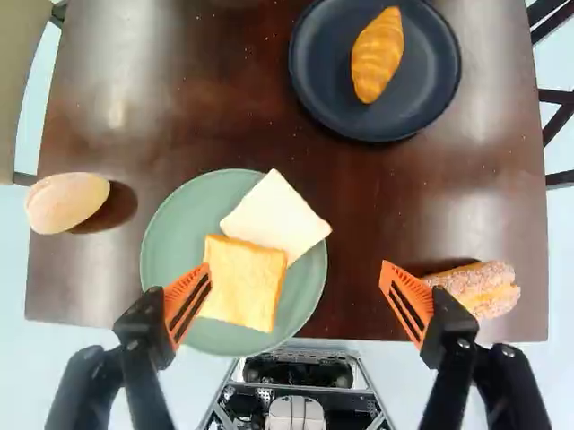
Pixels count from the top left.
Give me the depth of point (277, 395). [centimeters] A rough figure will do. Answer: 101 cm
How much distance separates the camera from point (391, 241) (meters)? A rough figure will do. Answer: 0.32 m
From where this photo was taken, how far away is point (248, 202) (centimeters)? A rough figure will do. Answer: 29 cm
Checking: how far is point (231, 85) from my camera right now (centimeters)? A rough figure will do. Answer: 33 cm
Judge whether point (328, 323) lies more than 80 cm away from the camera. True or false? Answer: false
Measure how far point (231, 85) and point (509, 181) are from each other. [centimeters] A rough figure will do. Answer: 45 cm
